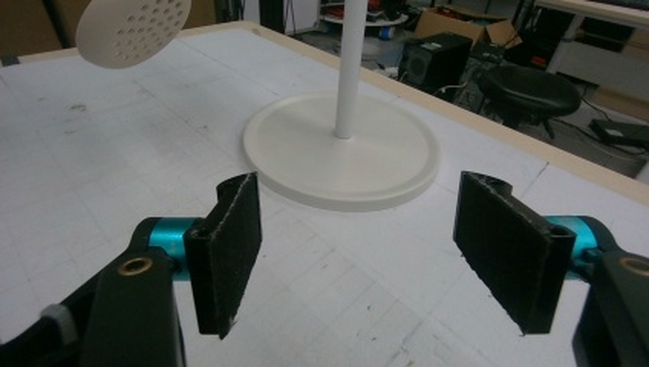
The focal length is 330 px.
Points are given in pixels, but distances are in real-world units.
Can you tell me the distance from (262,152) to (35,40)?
1.77m

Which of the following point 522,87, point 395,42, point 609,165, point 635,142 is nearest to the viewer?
point 522,87

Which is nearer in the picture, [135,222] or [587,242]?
[587,242]

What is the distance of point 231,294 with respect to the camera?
0.260ft

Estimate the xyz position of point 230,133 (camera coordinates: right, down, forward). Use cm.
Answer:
(-10.2, -5.5, 36.4)

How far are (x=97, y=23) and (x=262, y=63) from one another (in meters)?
0.31

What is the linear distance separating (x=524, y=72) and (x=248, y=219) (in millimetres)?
1335

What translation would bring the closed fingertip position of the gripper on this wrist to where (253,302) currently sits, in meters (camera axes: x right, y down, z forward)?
(-0.054, 0.067, 0.099)

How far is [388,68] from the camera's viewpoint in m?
2.05

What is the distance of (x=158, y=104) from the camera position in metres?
0.40

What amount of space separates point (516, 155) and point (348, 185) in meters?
0.21

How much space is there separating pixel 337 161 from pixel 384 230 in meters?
0.08

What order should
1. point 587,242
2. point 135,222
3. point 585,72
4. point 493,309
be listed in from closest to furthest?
point 587,242, point 493,309, point 135,222, point 585,72

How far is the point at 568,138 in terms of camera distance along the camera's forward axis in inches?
66.86

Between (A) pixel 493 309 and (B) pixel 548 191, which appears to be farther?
(B) pixel 548 191

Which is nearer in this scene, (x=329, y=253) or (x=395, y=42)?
(x=329, y=253)

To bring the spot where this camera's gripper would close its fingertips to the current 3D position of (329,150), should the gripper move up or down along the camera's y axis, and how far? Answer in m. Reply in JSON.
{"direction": "up", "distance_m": 0.041}

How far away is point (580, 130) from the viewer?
5.830 feet

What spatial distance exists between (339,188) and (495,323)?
0.488 ft

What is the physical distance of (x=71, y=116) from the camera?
368 millimetres

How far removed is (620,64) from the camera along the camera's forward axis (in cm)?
181.8

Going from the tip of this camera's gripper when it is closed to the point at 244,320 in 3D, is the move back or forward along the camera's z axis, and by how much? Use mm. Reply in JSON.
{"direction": "forward", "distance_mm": 89}

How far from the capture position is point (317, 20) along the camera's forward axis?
241.1 centimetres

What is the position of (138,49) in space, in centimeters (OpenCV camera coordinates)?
(-15.8, -11.5, 28.1)

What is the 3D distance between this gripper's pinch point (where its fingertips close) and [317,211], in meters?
0.17

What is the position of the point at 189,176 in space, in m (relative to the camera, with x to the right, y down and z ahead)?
(-0.123, -0.007, 0.303)

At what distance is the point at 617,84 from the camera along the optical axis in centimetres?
186.8
